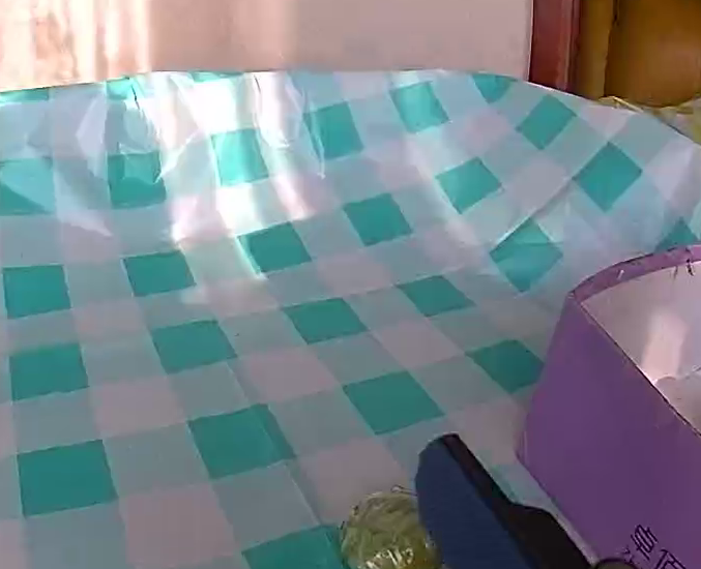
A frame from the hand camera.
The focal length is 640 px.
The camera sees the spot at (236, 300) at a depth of 54 cm.
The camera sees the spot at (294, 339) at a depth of 50 cm.
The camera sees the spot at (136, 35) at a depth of 110 cm.
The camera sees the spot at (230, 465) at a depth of 37 cm.
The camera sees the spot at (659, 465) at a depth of 28 cm.
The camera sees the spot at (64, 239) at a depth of 55 cm.
